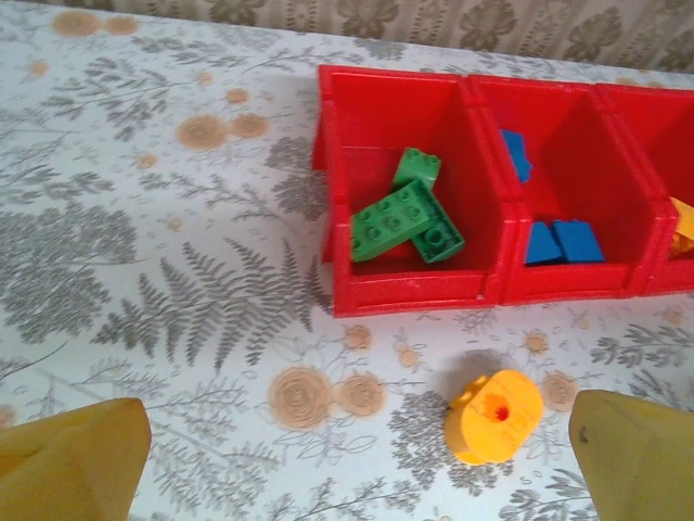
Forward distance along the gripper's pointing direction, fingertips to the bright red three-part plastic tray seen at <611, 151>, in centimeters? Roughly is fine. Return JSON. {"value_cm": 27}
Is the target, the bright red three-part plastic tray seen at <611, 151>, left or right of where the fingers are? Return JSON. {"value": "right"}
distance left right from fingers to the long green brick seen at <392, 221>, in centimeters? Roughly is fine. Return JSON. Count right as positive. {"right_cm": 3}
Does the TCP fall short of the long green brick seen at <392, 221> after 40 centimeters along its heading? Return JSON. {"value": false}
